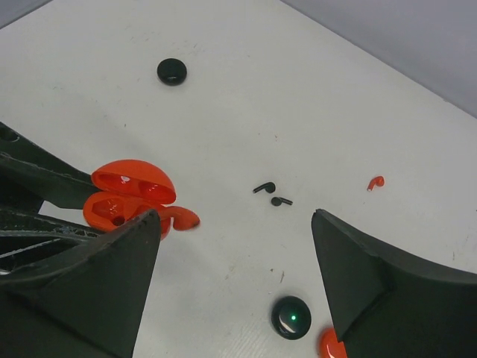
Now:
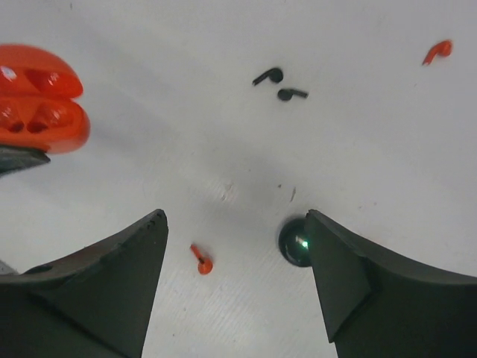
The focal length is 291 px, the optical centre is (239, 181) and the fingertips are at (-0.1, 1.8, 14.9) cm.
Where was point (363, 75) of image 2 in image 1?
[329, 193]
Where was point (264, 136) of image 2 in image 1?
[261, 230]
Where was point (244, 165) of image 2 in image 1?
[245, 251]
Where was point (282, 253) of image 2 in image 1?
[274, 328]
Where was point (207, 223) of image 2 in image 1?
[212, 297]
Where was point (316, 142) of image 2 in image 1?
[299, 238]
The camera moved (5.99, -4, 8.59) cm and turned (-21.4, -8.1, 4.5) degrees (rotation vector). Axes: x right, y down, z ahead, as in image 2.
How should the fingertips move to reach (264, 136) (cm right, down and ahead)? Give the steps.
In image 1: (261, 230)
Lens distortion: small
Without the rotation = (261, 230) rotated by (21.4, 8.1, -4.5) degrees = (303, 116)
Shift in x = 303 - 264 = 39 px
Pixels from centre = 303 - 239 = 64 px
Depth = (focal length * move right - pixels from centre * move ahead) / shift = (291 * 5.99 - 64 * 8.59) / 39 = (1743.09 - 549.76) / 39 = 1193.33 / 39 = 30.6 cm
Right of the camera = (x - centre x) * depth / focal length = (264 - 239) * 30.6 / 291 = 2.6 cm
Down from the camera = (y - centre y) * depth / focal length = (136 - 181) * 30.6 / 291 = -4.7 cm
Offset = (right, down, depth) - fingertips = (2.6, -4.7, 30.6) - (-0.1, 1.8, 14.9) = (2.7, -6.5, 15.7) cm
Between the fingers? no
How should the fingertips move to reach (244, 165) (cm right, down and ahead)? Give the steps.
In image 1: (245, 251)
Lens distortion: small
Without the rotation = (245, 251) rotated by (21.4, 8.1, -4.5) degrees = (288, 139)
Shift in x = 288 - 244 = 44 px
Pixels from centre = 288 - 239 = 49 px
Depth = (focal length * move right - pixels from centre * move ahead) / shift = (291 * 5.99 - 49 * 8.59) / 44 = (1743.09 - 420.91) / 44 = 1322.18 / 44 = 30.0 cm
Right of the camera = (x - centre x) * depth / focal length = (244 - 239) * 30.0 / 291 = 0.5 cm
Down from the camera = (y - centre y) * depth / focal length = (165 - 181) * 30.0 / 291 = -1.6 cm
Offset = (right, down, depth) - fingertips = (0.5, -1.6, 30.0) - (-0.1, 1.8, 14.9) = (0.6, -3.4, 15.1) cm
Between the fingers? no
